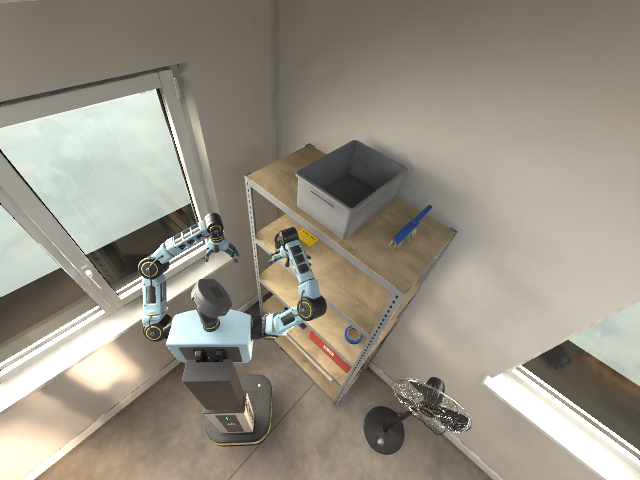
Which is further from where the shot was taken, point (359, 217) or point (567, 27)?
point (359, 217)

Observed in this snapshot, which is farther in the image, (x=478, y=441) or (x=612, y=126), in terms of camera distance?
(x=478, y=441)

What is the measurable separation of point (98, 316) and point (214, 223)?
3.793 feet

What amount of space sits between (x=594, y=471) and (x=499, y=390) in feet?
1.602

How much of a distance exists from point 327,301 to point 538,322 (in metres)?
0.937

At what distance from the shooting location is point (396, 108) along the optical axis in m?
1.213

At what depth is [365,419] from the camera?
7.754 ft

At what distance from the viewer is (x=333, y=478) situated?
2.115m

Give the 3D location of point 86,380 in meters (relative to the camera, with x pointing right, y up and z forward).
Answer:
(-1.437, -0.865, 1.821)

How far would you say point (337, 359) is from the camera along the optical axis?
81.04 inches

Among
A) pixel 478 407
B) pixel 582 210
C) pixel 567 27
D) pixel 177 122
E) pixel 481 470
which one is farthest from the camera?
pixel 481 470

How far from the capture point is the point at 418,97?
3.705 feet

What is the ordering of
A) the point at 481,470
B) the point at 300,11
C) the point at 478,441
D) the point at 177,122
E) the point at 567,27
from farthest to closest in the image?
the point at 481,470, the point at 478,441, the point at 177,122, the point at 300,11, the point at 567,27

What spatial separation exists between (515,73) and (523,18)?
0.136 metres

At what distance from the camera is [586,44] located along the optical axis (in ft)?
2.518

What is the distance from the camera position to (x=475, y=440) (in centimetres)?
211.3

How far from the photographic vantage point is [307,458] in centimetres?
217.5

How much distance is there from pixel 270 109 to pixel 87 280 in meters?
1.325

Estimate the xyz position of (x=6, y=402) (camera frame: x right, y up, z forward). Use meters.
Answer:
(-1.537, -0.797, 1.451)

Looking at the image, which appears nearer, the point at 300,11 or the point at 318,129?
the point at 300,11

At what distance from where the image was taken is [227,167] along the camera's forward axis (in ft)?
5.565

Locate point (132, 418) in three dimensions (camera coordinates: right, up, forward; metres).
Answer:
(-1.412, -1.345, 2.229)

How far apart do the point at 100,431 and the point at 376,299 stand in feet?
7.462
